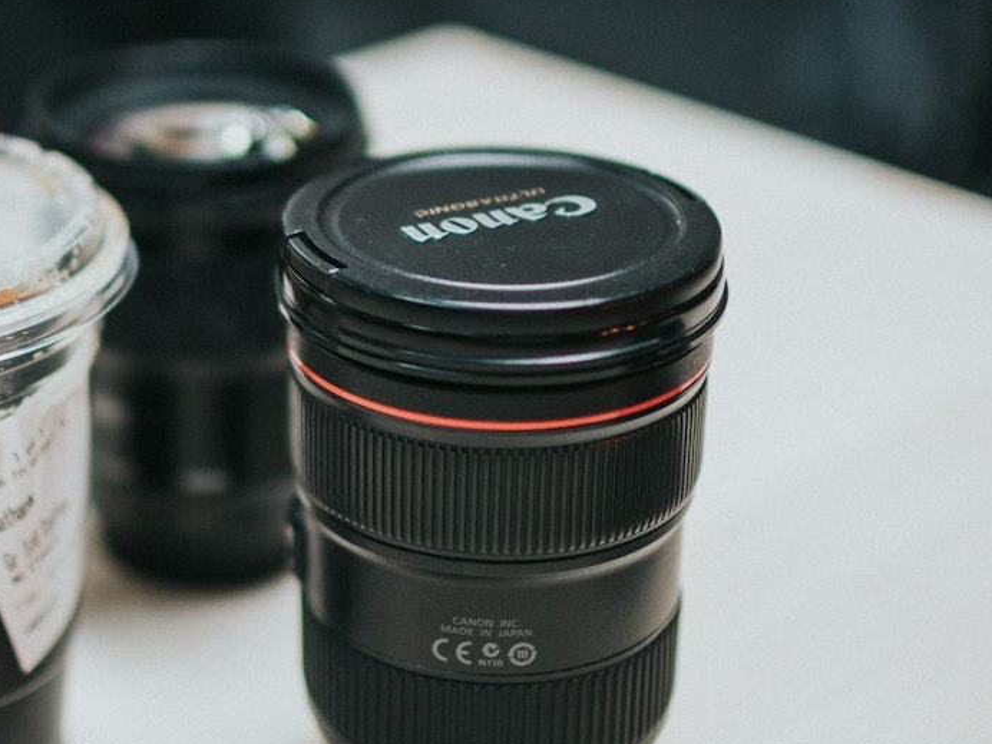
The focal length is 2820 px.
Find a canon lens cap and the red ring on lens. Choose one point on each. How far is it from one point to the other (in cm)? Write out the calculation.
Canon lens cap: pixel (503, 254), depth ~ 56.4 cm
Red ring on lens: pixel (493, 425), depth ~ 54.7 cm
Difference across the image ~ 3.4 cm
Depth difference = 56.4 - 54.7 = 1.7 cm
Distance = sqrt(difference across the image**2 + depth difference**2) = sqrt(3.4**2 + 1.7**2) = 3.8 cm
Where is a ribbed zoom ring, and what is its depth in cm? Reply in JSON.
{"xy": [496, 485], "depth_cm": 55.5}
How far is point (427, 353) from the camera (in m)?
0.545
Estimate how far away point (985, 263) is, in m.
0.877
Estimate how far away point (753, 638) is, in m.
0.687
